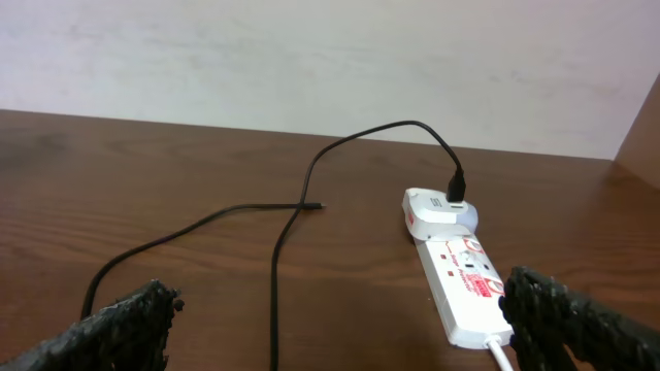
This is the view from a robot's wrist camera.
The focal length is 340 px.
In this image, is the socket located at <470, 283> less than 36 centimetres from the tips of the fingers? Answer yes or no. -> yes
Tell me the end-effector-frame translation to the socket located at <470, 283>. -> right by 12.3 centimetres; down by 12.6 centimetres; forward by 15.4 centimetres
